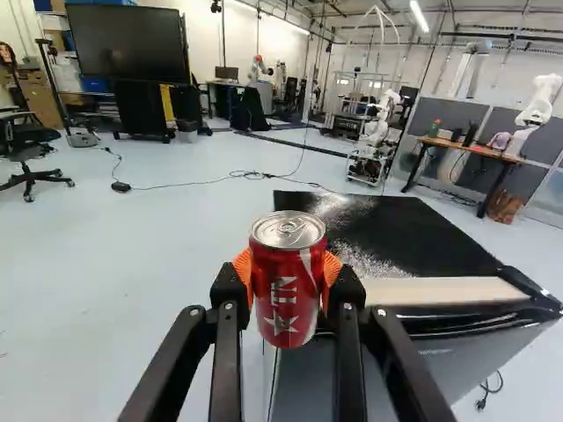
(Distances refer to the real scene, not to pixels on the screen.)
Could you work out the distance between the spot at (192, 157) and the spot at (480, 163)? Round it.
About 4.1 metres apart.
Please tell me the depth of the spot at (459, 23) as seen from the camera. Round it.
5.6 metres, roughly.
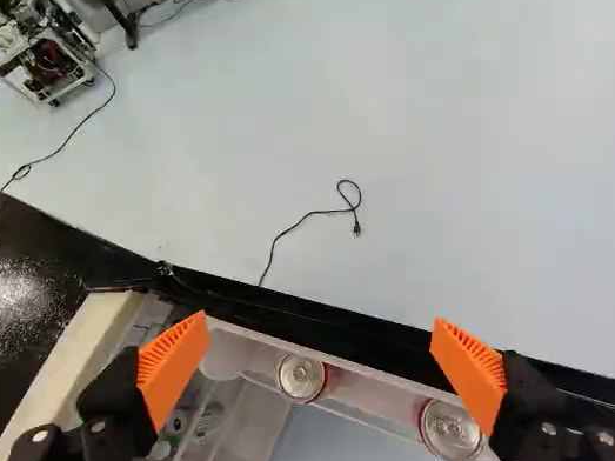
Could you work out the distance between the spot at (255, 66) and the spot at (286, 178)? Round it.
About 0.9 metres apart.
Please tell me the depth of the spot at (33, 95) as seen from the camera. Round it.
2.3 metres, roughly.
